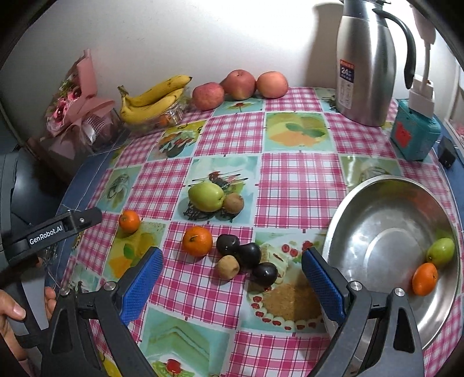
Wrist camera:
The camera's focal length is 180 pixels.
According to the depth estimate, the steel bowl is 6 inches from the camera.
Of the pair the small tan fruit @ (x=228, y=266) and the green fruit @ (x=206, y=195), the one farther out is the green fruit.
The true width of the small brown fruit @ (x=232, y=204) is 1 inch.
